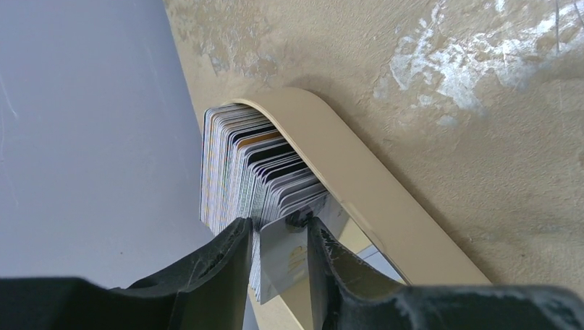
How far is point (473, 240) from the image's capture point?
13.5 cm

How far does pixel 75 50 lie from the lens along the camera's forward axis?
0.852ft

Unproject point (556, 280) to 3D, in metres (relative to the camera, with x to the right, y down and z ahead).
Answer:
(0.102, 0.045, 0.117)

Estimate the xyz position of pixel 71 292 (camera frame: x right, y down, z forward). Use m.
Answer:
(-0.023, 0.013, 0.031)

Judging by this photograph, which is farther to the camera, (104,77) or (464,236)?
(104,77)

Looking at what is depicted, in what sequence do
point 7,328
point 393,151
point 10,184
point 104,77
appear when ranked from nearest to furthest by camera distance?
point 7,328, point 393,151, point 10,184, point 104,77

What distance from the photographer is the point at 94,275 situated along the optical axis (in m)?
0.286

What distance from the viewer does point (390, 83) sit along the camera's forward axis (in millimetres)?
138

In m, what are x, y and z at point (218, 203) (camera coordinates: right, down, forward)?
(-0.040, 0.021, 0.169)

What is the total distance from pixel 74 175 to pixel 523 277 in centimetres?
32.1

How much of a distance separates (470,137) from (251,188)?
0.093m

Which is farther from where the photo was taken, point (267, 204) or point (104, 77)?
point (104, 77)

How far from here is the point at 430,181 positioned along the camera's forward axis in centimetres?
14.0

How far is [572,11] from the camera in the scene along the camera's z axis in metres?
0.090

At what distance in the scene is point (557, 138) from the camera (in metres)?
0.102

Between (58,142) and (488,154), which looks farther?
(58,142)

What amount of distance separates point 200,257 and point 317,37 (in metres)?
0.120

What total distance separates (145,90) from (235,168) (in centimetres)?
20.7

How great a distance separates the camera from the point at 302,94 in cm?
15.5

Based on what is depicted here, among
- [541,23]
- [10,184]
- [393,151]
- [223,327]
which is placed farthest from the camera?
[10,184]

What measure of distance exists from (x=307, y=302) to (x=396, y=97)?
130 mm

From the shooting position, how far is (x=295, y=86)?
0.180m
